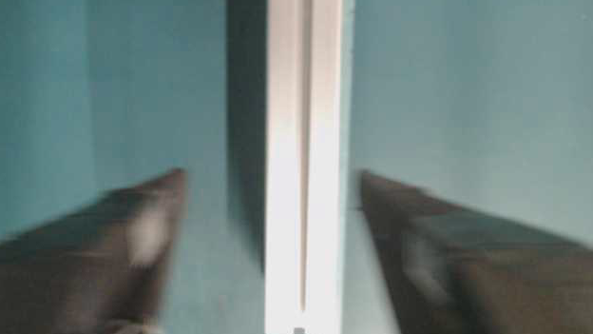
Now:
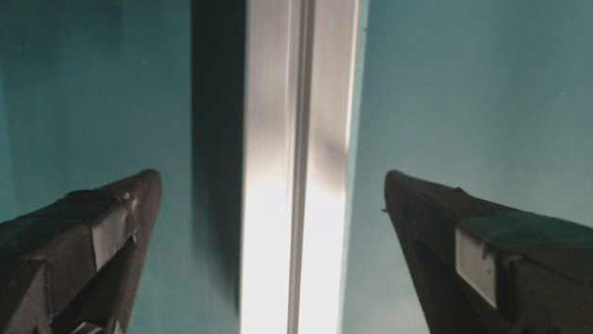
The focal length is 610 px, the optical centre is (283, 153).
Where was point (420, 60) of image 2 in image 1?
[405, 76]
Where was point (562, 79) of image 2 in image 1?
[509, 87]
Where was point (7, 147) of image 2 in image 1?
[110, 141]
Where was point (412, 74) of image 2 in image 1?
[400, 86]
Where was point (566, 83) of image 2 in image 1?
[513, 89]
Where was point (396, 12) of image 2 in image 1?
[387, 42]
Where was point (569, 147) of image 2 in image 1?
[519, 136]
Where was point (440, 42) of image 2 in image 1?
[419, 62]
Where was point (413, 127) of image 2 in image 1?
[403, 125]
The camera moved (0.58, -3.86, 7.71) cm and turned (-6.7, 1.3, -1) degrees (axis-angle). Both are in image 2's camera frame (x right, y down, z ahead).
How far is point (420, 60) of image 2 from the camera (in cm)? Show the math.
In image 1: (405, 76)
Lens distortion: small
With the camera's turn undone = (405, 76) rotated by (6.7, -1.3, 1) degrees = (395, 5)
Parallax in y = 5 - 60 = -55 px
Pixels from centre = 5 - 153 = -148 px
Depth = (focal length * move down - pixels from centre * move ahead) / parallax = (610 * (-3.86) - (-148) * 7.71) / (-55) = (-2354.6 - (-1141.08)) / (-55) = -1213.52 / (-55) = 22.1 cm
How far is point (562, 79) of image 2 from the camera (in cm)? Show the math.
In image 1: (509, 87)
Lens distortion: small
With the camera's turn undone = (509, 87) rotated by (6.7, -1.3, 1) degrees = (499, 18)
Parallax in x = 499 - 562 = -63 px
Pixels from centre = 499 - 283 = 216 px
Depth = (focal length * move right - pixels from centre * move ahead) / parallax = (610 * 0.58 - 216 * 7.71) / (-63) = (353.8 - 1665.36) / (-63) = -1311.56 / (-63) = 20.8 cm
